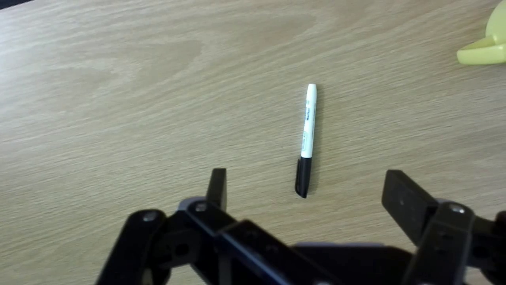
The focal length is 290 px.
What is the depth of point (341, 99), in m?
0.342
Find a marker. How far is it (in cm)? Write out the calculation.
Pixel: (308, 135)
Edges: (300, 196), (312, 83)
Size in pixels = sqrt((312 - 300)^2 + (196 - 83)^2) = 114 px
Actual size ≈ 13.7 cm
Distance = focal length * actual size / size in pixels = 290 * 13.7 / 114 = 34.9 cm
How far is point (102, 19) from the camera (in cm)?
31.5
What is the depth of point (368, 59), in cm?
33.1
